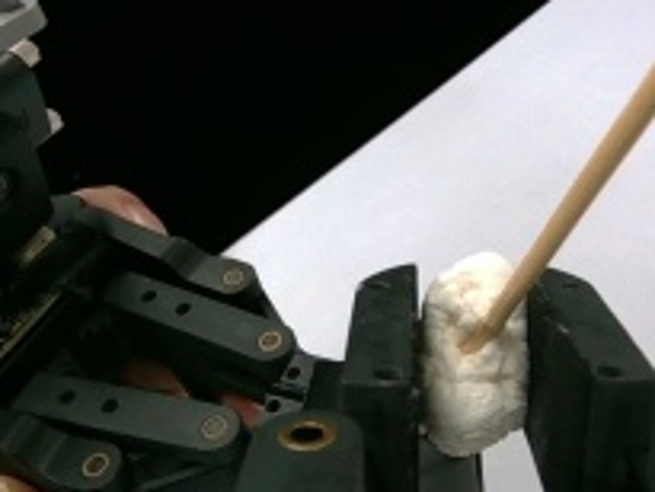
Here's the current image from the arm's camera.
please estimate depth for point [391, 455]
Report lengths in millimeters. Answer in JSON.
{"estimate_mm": 69}

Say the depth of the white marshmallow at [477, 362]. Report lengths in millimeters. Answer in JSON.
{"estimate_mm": 85}

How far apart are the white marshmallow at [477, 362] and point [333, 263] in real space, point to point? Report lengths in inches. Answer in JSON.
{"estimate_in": 11.0}

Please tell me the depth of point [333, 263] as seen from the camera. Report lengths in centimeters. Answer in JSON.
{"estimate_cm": 36.6}

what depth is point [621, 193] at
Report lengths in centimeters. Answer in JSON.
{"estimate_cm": 25.8}

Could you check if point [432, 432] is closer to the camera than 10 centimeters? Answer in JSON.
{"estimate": true}

